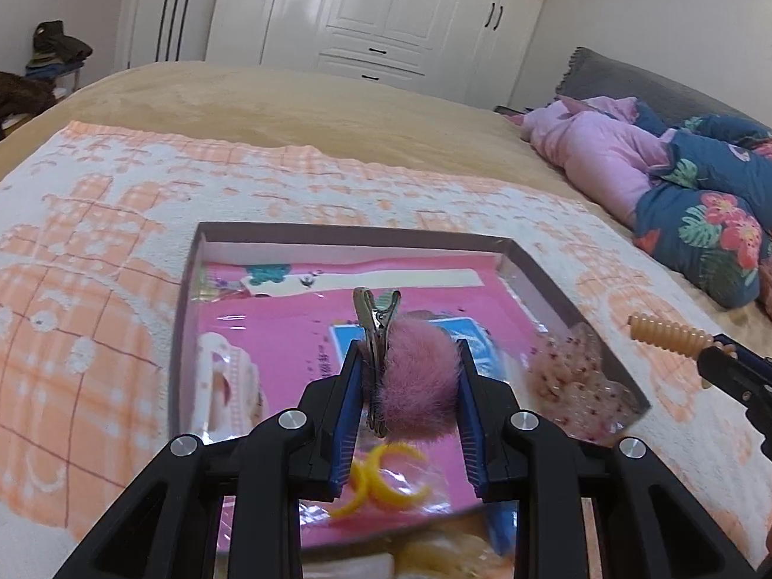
[INFO] the pink pompom located at (421, 374) distance from viewpoint: 0.097 meters.
[INFO] the pink pompom located at (421, 374) width across: 0.020 meters.
